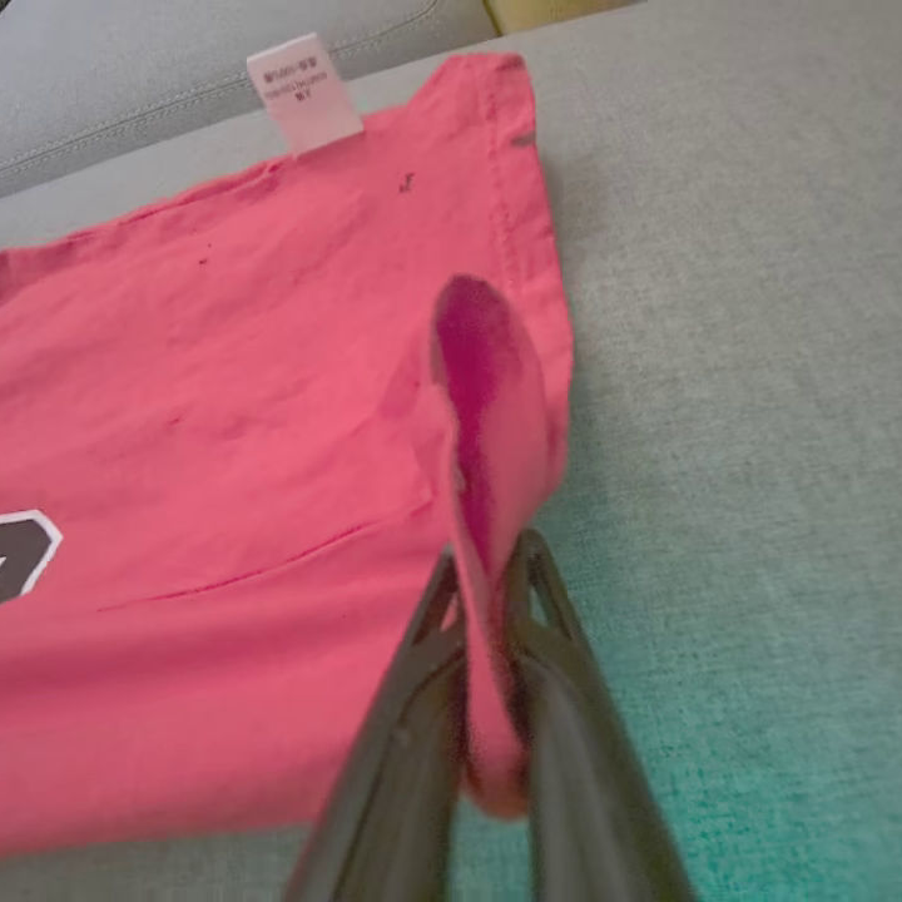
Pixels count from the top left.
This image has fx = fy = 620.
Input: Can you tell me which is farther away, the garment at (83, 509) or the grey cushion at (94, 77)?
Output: the grey cushion
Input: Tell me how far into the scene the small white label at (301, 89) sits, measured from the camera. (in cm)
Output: 19 centimeters
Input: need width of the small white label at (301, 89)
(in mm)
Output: 25 millimeters
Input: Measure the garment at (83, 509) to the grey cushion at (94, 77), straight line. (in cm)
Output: 49 centimeters
